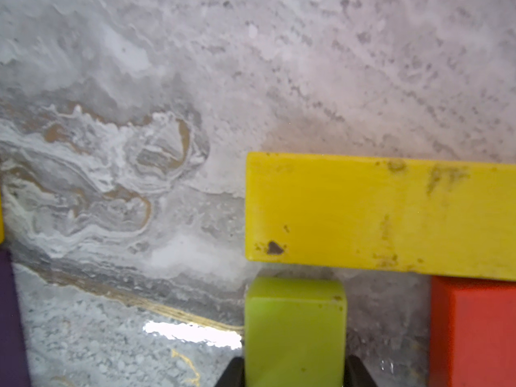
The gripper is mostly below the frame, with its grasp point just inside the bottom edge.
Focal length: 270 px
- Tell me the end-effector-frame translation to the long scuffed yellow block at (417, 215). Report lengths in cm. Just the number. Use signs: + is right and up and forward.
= [3.2, 5.6, 0.2]
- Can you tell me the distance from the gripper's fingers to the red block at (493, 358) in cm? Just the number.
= 6.0
